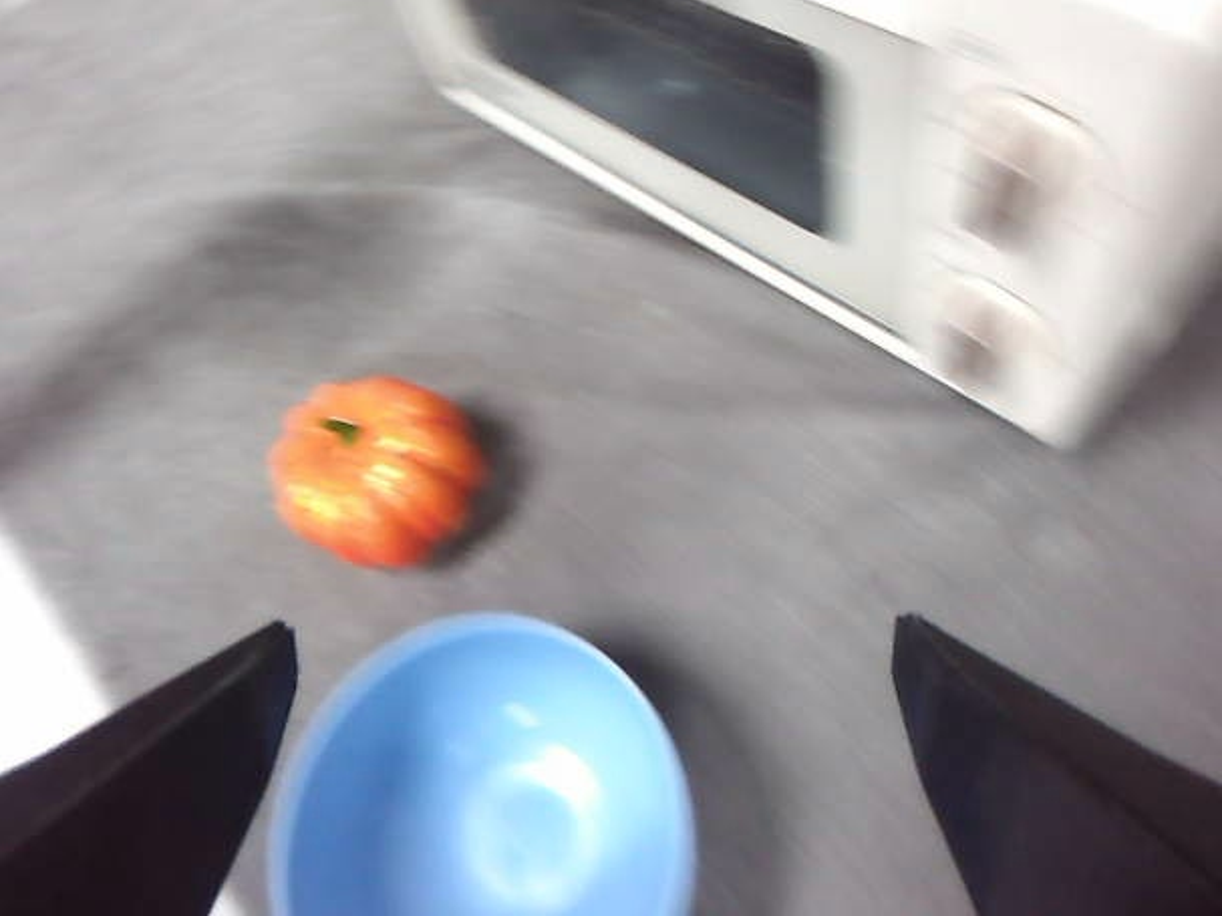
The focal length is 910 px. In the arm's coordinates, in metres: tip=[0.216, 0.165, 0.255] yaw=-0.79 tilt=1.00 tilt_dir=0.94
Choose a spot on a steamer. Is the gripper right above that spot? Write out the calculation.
Steamer: pixel (780, 131)
Spot straight below the gripper: (755, 899)
Error right in the picture ≈ 0.043 m
Error up in the picture ≈ 0.229 m
Picture right, in the arm's axes = (cos(yaw), sin(yaw)) = (cos(-0.79), sin(-0.79)) = (0.704, -0.710)
Picture up, in the arm's axes = (-sin(yaw), cos(yaw)) = (0.710, 0.704)
Move = error right * picture right + error up * picture up = 0.043 * (0.704, -0.710) + 0.229 * (0.710, 0.704) = (0.193, 0.131) m
Target = tip + move = (0.216, 0.165) + (0.193, 0.131) = (0.409, 0.296) m
Distance to move = sqrt(0.193^2 + 0.131^2) = 0.233 m
Lined up (within 0.02 m)? 0.233 >= 0.02, so no
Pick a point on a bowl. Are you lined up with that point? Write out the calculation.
Bowl: pixel (484, 764)
Spot straight below the gripper: (755, 899)
Error right in the picture ≈ -0.098 m
Error up in the picture ≈ 0.048 m
Picture right, in the arm's axes = (cos(yaw), sin(yaw)) = (cos(-0.79), sin(-0.79)) = (0.704, -0.710)
Picture up, in the arm's axes = (-sin(yaw), cos(yaw)) = (0.710, 0.704)
Move = error right * picture right + error up * picture up = -0.098 * (0.704, -0.710) + 0.048 * (0.710, 0.704) = (-0.035, 0.103) m
Target = tip + move = (0.216, 0.165) + (-0.035, 0.103) = (0.181, 0.268) m
Distance to move = sqrt((-0.035)^2 + 0.103^2) = 0.109 m
Lined up (within 0.02 m)? 0.109 >= 0.02, so no
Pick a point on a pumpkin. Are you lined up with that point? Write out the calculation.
Pumpkin: pixel (375, 468)
Spot straight below the gripper: (755, 899)
Error right in the picture ≈ -0.133 m
Error up in the picture ≈ 0.151 m
Picture right, in the arm's axes = (cos(yaw), sin(yaw)) = (cos(-0.79), sin(-0.79)) = (0.704, -0.710)
Picture up, in the arm's axes = (-sin(yaw), cos(yaw)) = (0.710, 0.704)
Move = error right * picture right + error up * picture up = -0.133 * (0.704, -0.710) + 0.151 * (0.710, 0.704) = (0.014, 0.201) m
Target = tip + move = (0.216, 0.165) + (0.014, 0.201) = (0.230, 0.366) m
Distance to move = sqrt(0.014^2 + 0.201^2) = 0.201 m
Lined up (within 0.02 m)? 0.201 >= 0.02, so no
